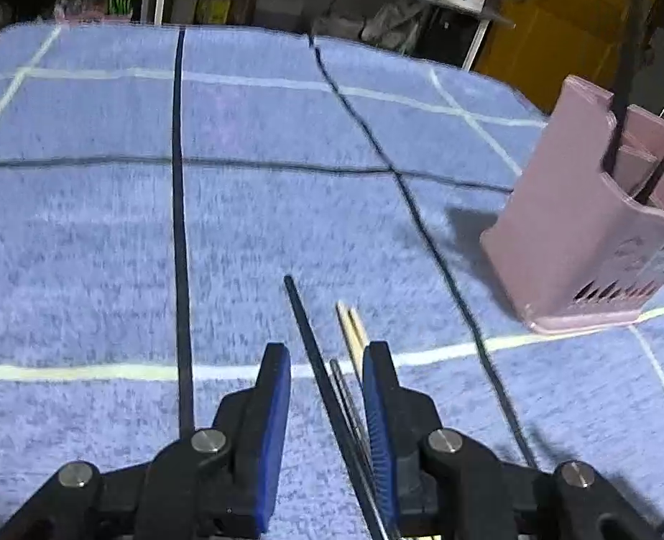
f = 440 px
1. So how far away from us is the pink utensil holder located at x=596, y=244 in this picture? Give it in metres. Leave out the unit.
0.221
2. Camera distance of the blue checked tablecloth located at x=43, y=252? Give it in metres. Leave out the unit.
0.203
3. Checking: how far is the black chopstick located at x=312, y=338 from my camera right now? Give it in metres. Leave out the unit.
0.221
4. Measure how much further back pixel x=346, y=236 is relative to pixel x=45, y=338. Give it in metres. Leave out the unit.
0.103
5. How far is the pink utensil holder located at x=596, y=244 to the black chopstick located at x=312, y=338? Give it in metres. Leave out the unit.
0.168
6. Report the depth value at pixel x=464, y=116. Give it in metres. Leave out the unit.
0.489
